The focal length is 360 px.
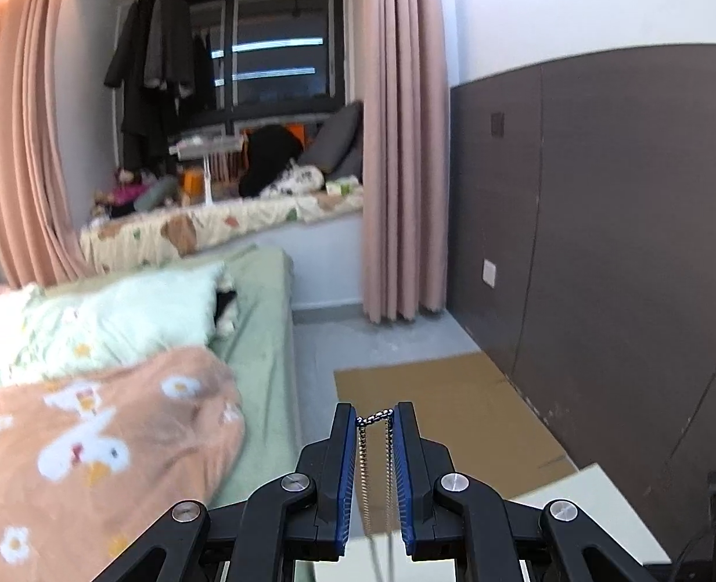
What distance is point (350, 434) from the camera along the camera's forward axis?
0.10m

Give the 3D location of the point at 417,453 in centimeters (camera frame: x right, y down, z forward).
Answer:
(1.5, 4.2, 8.4)

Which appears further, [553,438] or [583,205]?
[553,438]

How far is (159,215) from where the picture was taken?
1.56 metres

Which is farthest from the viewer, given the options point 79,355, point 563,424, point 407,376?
point 407,376

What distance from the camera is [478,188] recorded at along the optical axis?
1.41m

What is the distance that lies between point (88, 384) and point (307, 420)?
2.510ft

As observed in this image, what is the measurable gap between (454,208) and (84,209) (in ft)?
6.65

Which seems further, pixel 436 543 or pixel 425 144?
pixel 425 144

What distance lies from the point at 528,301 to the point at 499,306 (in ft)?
0.67

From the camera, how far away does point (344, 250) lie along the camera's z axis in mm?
1740

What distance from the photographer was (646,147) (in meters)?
0.57

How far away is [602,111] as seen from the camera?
26.74 inches

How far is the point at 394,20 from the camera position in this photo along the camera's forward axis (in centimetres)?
122.0

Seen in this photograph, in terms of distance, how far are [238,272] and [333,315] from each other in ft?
2.19

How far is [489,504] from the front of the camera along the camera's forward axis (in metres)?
0.06

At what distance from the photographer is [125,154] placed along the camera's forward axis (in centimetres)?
164.2

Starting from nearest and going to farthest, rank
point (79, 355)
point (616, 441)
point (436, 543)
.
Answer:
point (436, 543), point (79, 355), point (616, 441)

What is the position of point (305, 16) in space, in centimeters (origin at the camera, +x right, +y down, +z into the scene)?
(-42.2, -213.7, 215.2)

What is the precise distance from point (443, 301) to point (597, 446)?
1120mm

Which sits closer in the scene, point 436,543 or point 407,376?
point 436,543

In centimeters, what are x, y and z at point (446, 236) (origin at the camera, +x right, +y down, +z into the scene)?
(42.7, -26.7, 168.6)

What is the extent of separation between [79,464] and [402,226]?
147.8 centimetres
